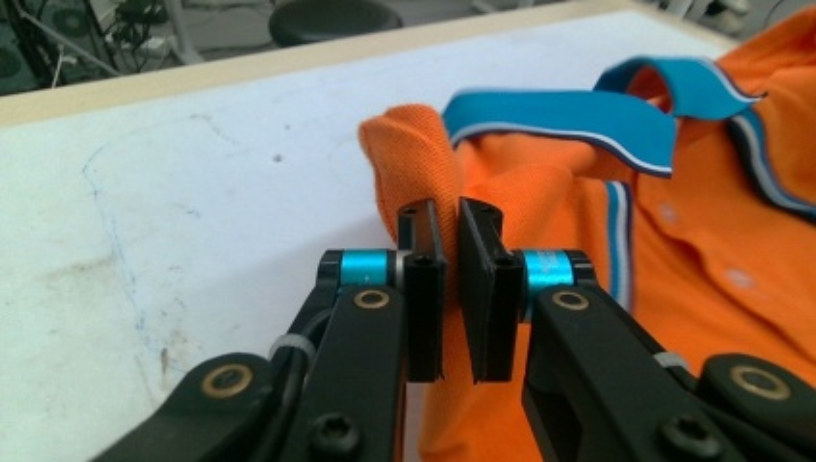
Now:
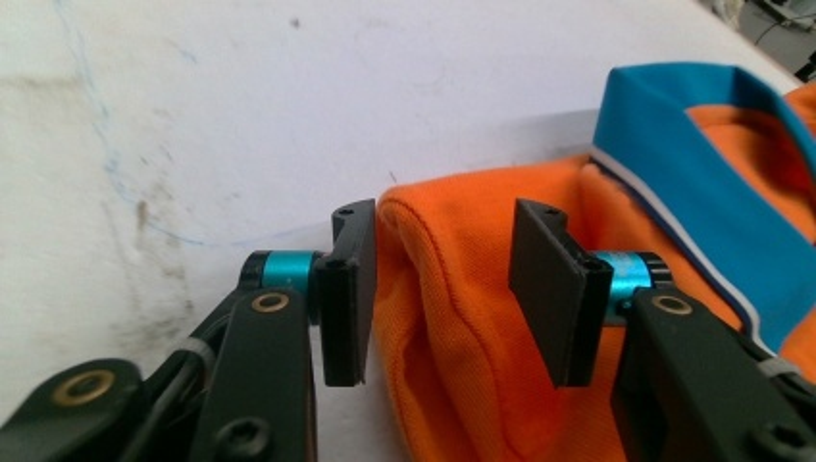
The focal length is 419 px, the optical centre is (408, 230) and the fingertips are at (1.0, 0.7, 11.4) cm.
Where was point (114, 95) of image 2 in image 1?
[139, 262]
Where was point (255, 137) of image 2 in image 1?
[249, 271]
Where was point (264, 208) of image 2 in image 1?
[260, 333]
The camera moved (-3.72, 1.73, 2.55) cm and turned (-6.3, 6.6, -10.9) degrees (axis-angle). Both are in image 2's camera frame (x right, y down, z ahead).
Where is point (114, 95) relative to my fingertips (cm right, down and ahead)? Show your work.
In image 1: (139, 262)
Lens distortion: small
Without the rotation = (139, 262) rotated by (6.3, -6.6, 10.9) degrees = (67, 156)
Shift in y = 156 − 95 = 61 px
Pixels from centre = 156 − 230 = -74 px
Depth = (focal length × move down − pixels from centre × move ahead) / shift = (419 × 1.73 − (-74) × 2.55) / 61 = (724.87 − (-188.7)) / 61 = 913.57 / 61 = 15.0 cm
Right of the camera = (x − centre x) × depth / focal length = (114 − 408) × 15.0 / 419 = -10.5 cm
Down from the camera = (y − centre y) × depth / focal length = (95 − 230) × 15.0 / 419 = -4.8 cm
From the fingertips = (right, down, depth) − fingertips = (-10.5, -4.8, 15.0) − (1.0, 0.7, 11.4) = (-11.5, -5.5, 3.6) cm
If I closed now, would that point be between the fingertips? no
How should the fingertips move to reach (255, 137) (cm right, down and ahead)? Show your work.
In image 1: (249, 271)
Lens distortion: small
Without the rotation = (249, 271) rotated by (6.3, -6.6, 10.9) degrees = (191, 189)
Shift in x = 191 − 255 = -64 px
Pixels from centre = 191 − 408 = -217 px
Depth = (focal length × move right − pixels from centre × move ahead) / shift = (419 × (-3.72) − (-217) × 2.55) / (-64) = (-1558.68 − (-553.35)) / (-64) = -1005.33 / (-64) = 15.7 cm
Right of the camera = (x − centre x) × depth / focal length = (255 − 408) × 15.7 / 419 = -5.7 cm
Down from the camera = (y − centre y) × depth / focal length = (137 − 230) × 15.7 / 419 = -3.5 cm
From the fingertips = (right, down, depth) − fingertips = (-5.7, -3.5, 15.7) − (1.0, 0.7, 11.4) = (-6.7, -4.2, 4.3) cm
If I closed now, would that point be between the fingertips? no
